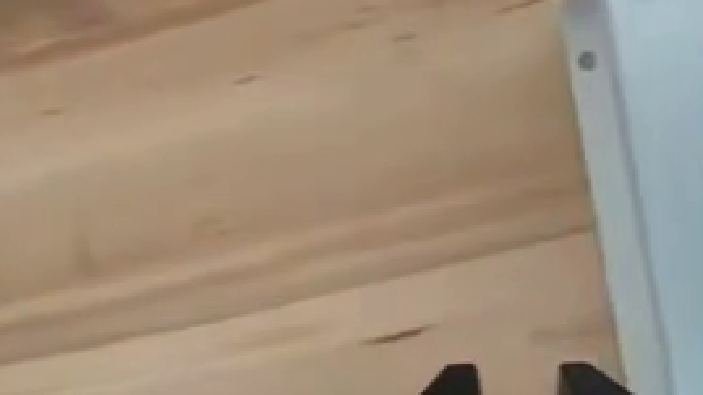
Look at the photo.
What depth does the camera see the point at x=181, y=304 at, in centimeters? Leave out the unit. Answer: 33.7
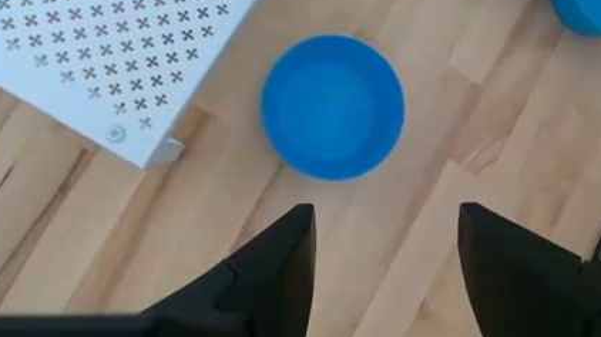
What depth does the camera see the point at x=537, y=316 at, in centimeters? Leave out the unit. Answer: 6.9
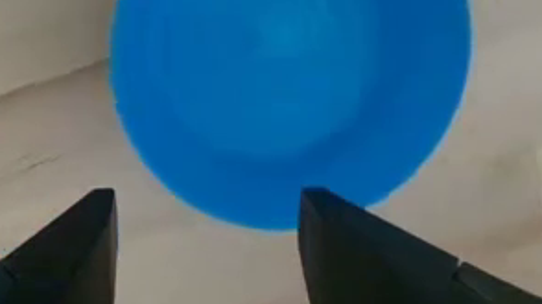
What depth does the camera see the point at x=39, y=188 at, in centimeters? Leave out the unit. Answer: 23.2
